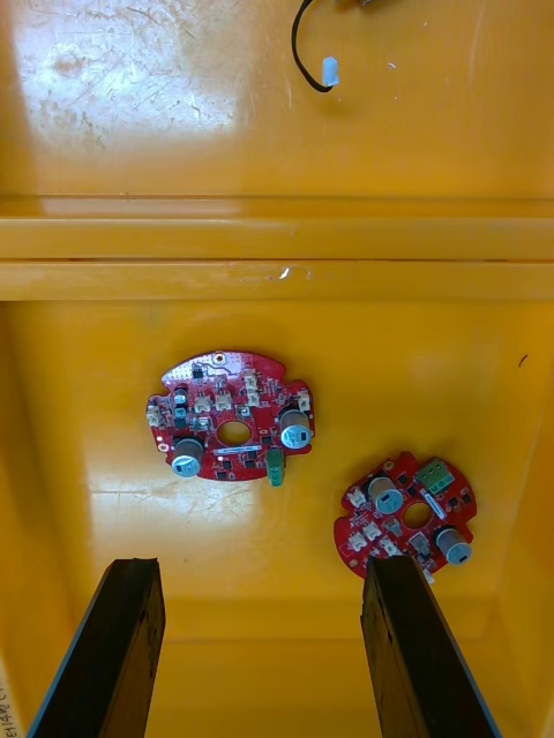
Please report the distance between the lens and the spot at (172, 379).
Approximately 0.246 m

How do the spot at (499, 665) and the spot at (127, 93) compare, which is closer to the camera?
The spot at (127, 93)

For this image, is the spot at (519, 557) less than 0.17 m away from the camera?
No

